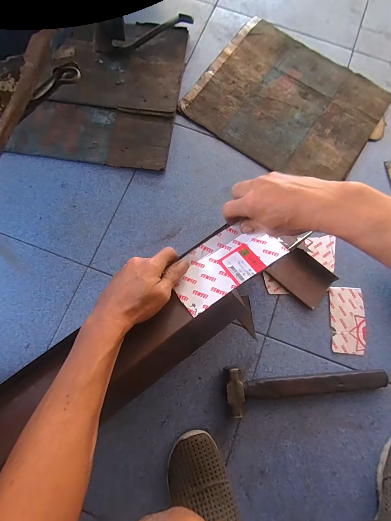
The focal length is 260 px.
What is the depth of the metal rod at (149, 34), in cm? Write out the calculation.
Edge pixels: (115, 49), (191, 16)
Physical span ≈ 21.3 cm
Span in pixels = √((191 - 115)² + (49 - 16)²) = 83 px
Depth = focal length · physical span / span in pixels = 260 · 21.3 / 83 = 66.7 cm
